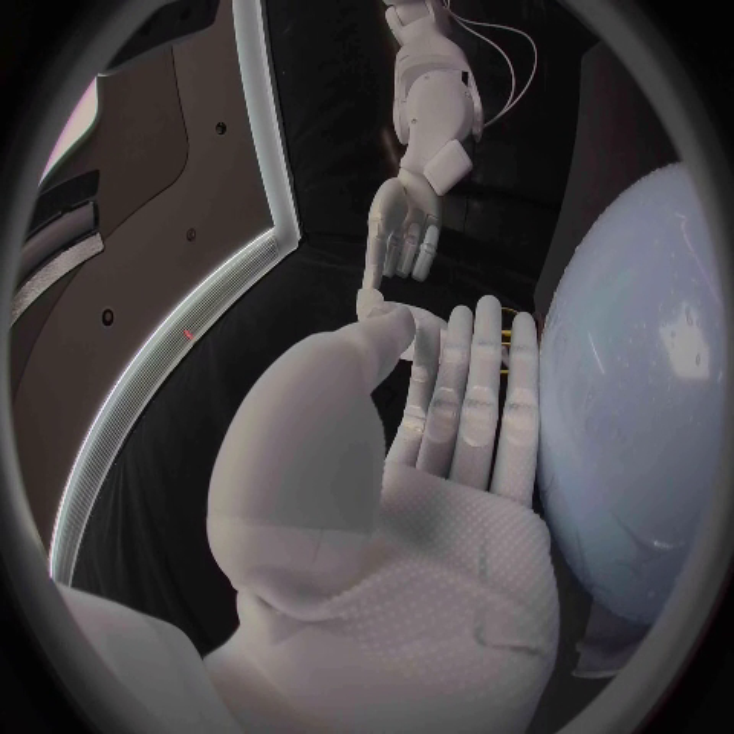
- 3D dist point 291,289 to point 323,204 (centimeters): 57
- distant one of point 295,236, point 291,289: point 295,236
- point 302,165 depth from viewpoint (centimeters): 113
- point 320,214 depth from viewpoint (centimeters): 133
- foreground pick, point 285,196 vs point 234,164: point 234,164
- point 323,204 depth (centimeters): 126
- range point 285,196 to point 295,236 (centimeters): 28
